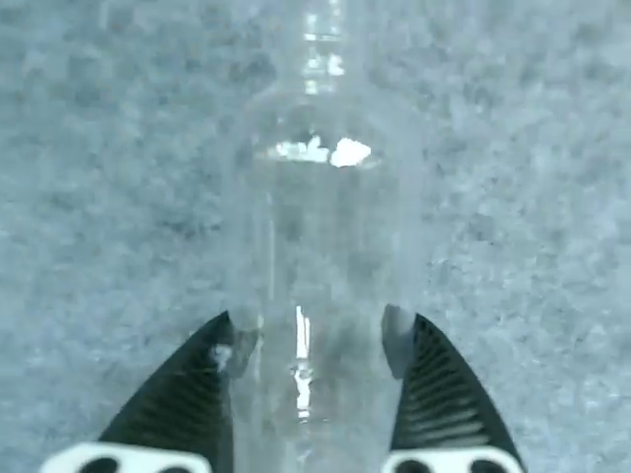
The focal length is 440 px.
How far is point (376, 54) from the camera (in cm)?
10.5
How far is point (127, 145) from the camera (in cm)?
11.3
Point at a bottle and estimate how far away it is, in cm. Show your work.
Position in the image: (318, 189)
Opposite edges: (228, 223), (405, 246)
Size in pixels = √((405 − 228)² + (246 − 223)²) = 178 px
Real size ≈ 4.7 cm
Distance = focal length × real size ÷ size in pixels = 440 × 4.7 ÷ 178 = 11.6 cm
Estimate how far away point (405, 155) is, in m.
0.11
